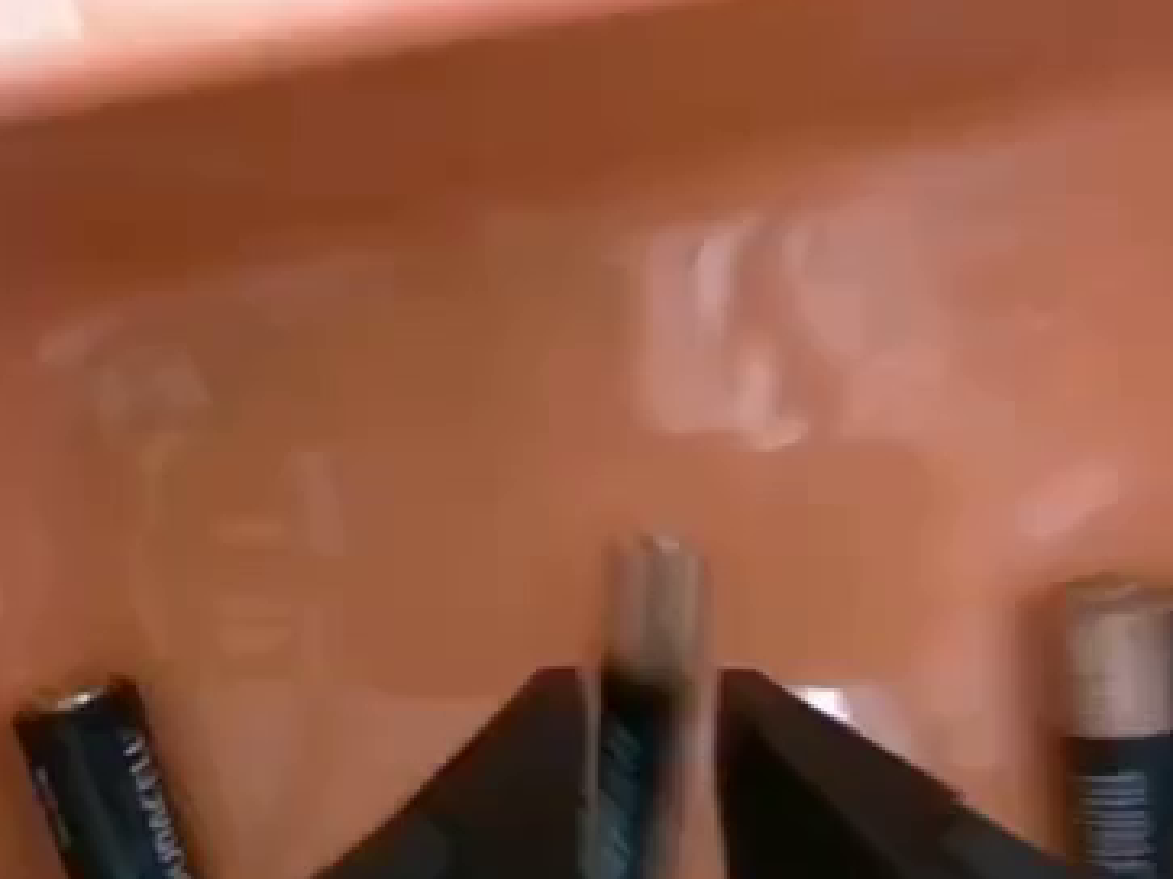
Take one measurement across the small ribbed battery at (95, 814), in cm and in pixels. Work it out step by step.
Real span ≈ 1.6 cm
Edges: (49, 829), (169, 792)
Span in pixels = sqrt((169 - 49)^2 + (829 - 792)^2) = 126 px
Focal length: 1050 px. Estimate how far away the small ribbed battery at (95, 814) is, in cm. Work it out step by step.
Distance = focal length * real span / span in pixels = 1050 * 1.6 / 126 = 13.3 cm
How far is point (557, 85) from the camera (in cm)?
12.1
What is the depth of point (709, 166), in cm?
13.2
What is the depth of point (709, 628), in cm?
14.1
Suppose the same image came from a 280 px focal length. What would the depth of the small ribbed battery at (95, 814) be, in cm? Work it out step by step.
Distance = focal length * real span / span in pixels = 280 * 1.6 / 126 = 3.6 cm
